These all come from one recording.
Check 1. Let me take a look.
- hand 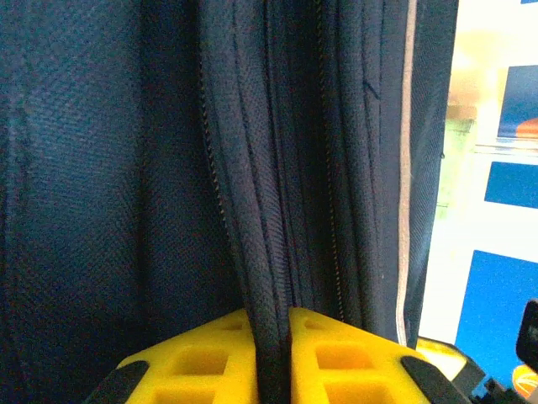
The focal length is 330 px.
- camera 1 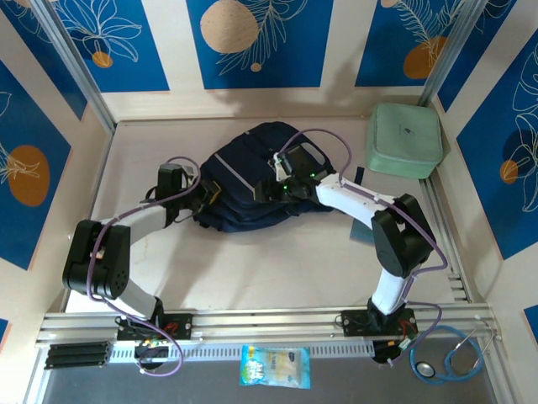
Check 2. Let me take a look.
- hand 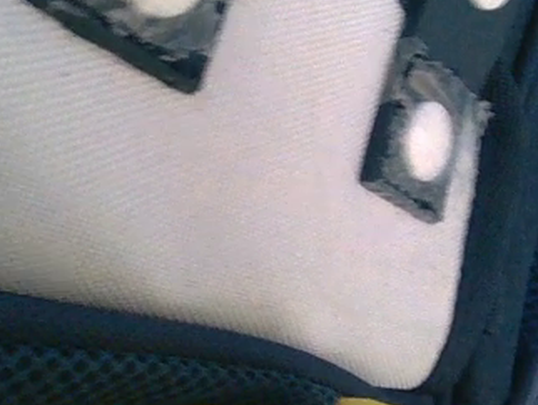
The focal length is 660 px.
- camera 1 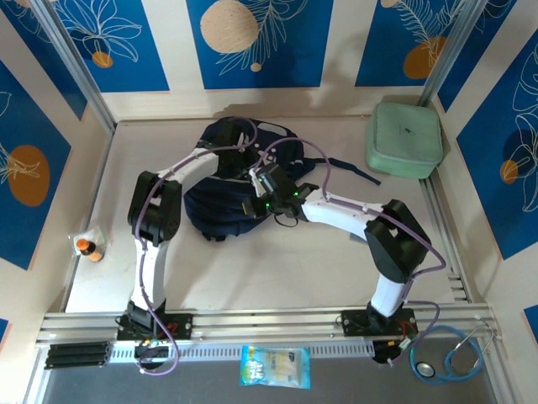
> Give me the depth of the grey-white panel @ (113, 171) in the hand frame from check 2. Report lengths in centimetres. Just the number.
8.4
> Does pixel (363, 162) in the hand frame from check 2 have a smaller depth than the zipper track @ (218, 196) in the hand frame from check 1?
No.
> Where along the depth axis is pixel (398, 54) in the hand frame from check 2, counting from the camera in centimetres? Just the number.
11.1
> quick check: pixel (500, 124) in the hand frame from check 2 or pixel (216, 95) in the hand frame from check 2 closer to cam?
pixel (216, 95) in the hand frame from check 2
